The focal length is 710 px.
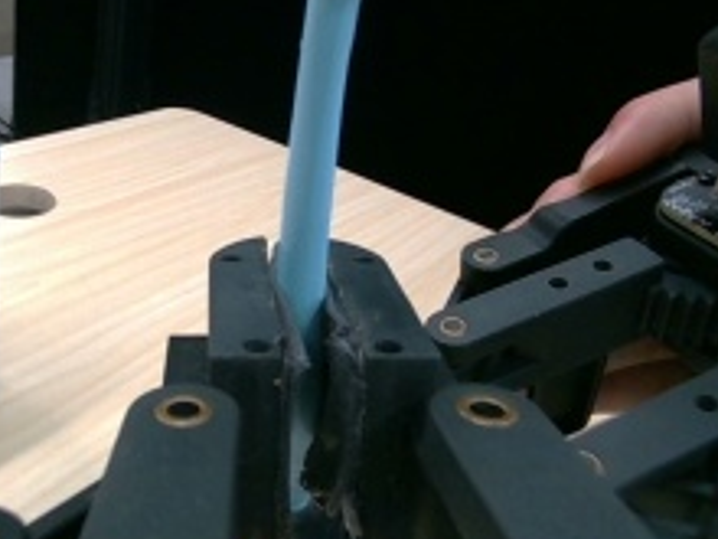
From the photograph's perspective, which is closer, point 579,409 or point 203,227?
point 579,409

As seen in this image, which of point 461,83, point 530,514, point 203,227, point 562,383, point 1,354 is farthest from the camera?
point 461,83

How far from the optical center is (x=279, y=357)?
7.8 cm

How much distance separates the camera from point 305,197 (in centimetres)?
9.3

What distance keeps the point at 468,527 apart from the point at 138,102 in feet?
4.89

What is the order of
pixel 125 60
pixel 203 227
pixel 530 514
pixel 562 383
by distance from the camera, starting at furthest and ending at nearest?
pixel 125 60, pixel 203 227, pixel 562 383, pixel 530 514

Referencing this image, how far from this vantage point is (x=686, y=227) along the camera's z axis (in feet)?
0.49

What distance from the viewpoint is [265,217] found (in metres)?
0.48

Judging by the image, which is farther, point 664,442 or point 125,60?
point 125,60

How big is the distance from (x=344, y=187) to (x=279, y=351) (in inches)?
19.04

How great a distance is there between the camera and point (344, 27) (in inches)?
3.39

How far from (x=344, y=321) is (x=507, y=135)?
39.21 inches

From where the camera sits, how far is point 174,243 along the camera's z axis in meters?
0.43

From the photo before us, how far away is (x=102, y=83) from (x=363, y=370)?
4.818 ft

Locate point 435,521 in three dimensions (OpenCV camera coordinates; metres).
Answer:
(0.008, 0.027, 0.078)

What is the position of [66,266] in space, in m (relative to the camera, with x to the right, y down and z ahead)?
(-0.164, -0.002, 0.378)

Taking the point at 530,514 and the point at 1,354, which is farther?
the point at 1,354

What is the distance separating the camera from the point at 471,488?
0.06 meters

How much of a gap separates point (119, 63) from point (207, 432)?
56.17 inches

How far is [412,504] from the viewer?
0.277 feet

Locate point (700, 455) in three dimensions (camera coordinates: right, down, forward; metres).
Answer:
(0.049, 0.027, 0.113)

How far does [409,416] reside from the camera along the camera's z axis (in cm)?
8.2

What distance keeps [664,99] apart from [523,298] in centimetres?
6.1
